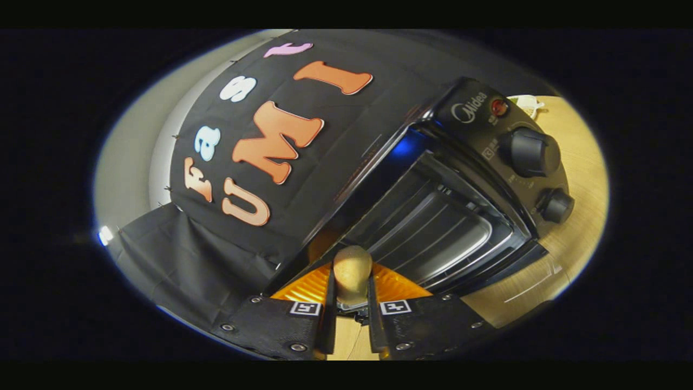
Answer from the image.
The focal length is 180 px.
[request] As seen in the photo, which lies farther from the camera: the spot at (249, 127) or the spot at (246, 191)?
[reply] The spot at (246, 191).
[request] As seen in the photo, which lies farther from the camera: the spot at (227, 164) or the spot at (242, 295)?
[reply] The spot at (242, 295).
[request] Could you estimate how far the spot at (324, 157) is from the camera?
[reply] Approximately 26.5 inches.
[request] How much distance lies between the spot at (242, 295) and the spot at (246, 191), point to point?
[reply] Approximately 29.9 inches.
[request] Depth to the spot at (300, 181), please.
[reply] Approximately 28.8 inches.
